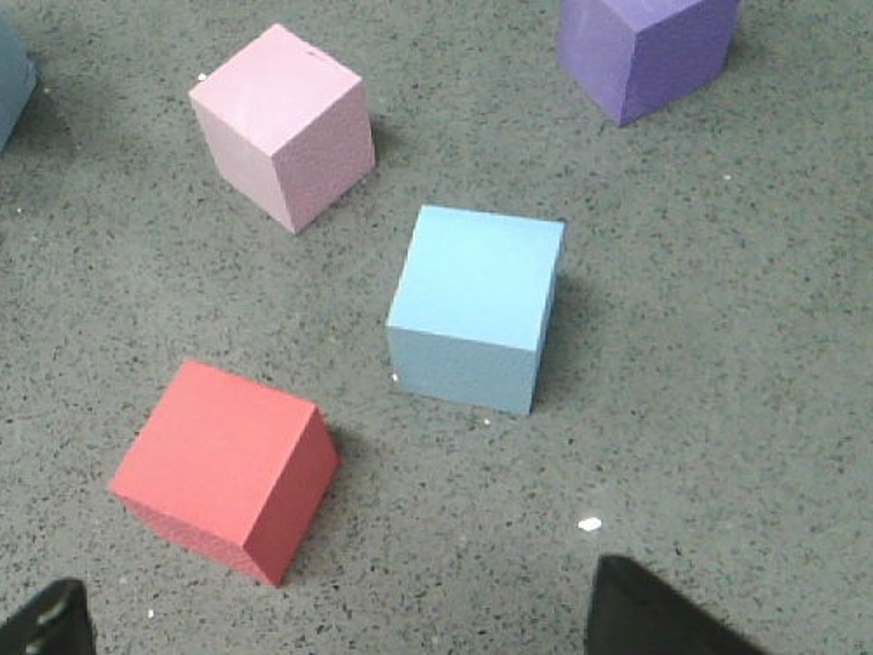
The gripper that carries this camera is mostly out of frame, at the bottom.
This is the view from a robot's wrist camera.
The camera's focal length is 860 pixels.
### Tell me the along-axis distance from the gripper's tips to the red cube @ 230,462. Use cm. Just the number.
19.5

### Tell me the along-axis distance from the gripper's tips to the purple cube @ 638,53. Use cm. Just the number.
33.3

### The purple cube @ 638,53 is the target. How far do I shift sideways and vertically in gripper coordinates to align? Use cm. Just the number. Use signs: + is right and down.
(13.6, -8.0)

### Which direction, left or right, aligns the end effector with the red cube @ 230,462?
left

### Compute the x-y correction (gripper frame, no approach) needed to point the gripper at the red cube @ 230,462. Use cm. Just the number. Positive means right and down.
(-4.3, 6.5)

